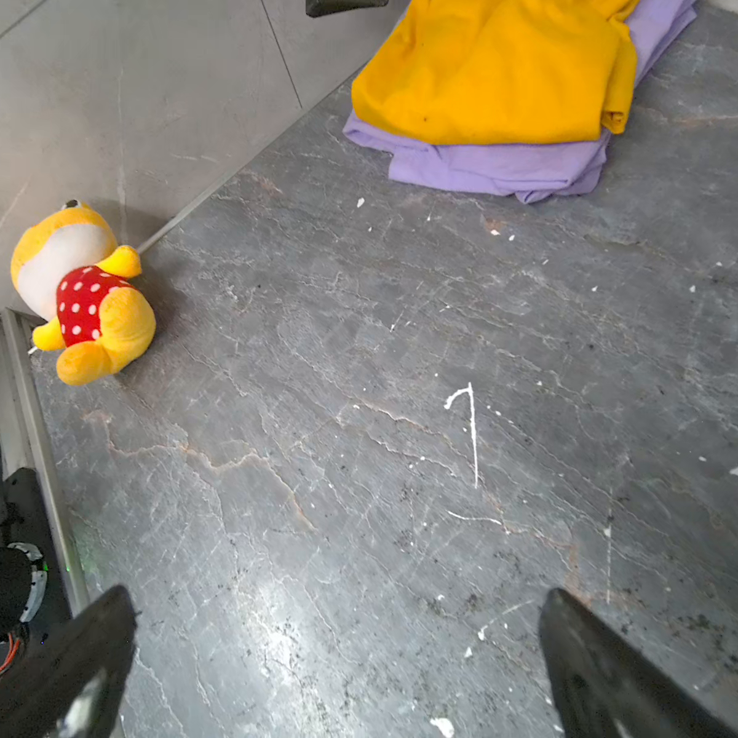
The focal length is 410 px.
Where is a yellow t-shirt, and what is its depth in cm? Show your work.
Pixel: (481, 70)
Edge pixels: (361, 72), (634, 72)
Size in pixels = 634 − 361 = 273 px
True size ≈ 20.8 cm
Distance from the camera = focal length × true size / size in pixels = 410 × 20.8 / 273 = 31.2 cm
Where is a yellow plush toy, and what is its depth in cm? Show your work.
Pixel: (71, 265)
Edge pixels: (56, 213), (111, 373)
Size in pixels = √((111 − 56)² + (373 − 213)²) = 169 px
True size ≈ 15.6 cm
Distance from the camera = focal length × true size / size in pixels = 410 × 15.6 / 169 = 37.8 cm
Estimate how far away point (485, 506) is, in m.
0.268
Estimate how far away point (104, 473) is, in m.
0.370
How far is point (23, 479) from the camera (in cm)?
38.2
